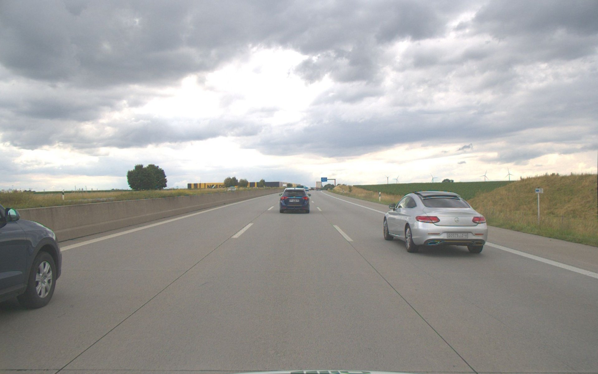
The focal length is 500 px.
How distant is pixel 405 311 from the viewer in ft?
20.5

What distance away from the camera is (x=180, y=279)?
8.39 m

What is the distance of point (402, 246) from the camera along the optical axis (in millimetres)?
13302

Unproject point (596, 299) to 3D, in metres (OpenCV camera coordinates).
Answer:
(4.10, 1.54, 7.05)

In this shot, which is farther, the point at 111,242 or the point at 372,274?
the point at 111,242

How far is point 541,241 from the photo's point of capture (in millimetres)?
14656

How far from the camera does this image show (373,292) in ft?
24.2

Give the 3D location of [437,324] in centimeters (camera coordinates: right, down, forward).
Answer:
(151, 151, 567)

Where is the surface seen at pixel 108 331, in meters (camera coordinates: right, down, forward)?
(-2.07, 1.49, 5.33)

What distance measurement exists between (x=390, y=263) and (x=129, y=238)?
7907mm

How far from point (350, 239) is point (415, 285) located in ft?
22.5

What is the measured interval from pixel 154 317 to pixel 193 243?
25.0 ft

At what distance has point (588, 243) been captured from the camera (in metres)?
14.2

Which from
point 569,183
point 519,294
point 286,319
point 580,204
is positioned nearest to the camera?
point 286,319

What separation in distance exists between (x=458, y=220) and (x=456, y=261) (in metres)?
0.97

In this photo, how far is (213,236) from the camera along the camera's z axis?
15.2m

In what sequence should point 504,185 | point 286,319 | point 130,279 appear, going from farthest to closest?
1. point 504,185
2. point 130,279
3. point 286,319

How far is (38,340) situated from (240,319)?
2095 mm

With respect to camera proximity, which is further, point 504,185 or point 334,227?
point 504,185

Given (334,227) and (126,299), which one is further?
(334,227)

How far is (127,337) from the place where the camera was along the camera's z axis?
16.9ft

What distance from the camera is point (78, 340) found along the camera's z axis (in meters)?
5.02

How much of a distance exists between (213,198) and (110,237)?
23.6 meters
